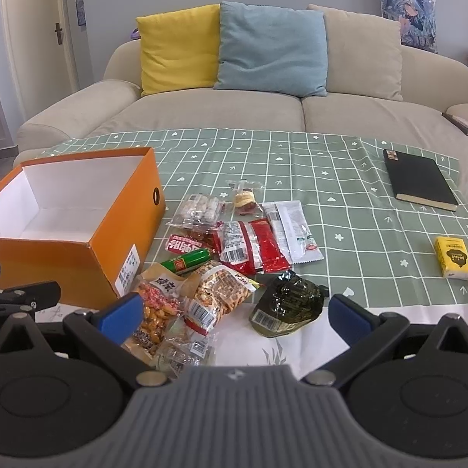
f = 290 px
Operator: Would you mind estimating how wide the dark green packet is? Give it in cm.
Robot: 6.1 cm
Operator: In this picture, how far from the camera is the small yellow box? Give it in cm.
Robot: 34.0 cm
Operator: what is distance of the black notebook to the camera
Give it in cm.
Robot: 51.5 cm
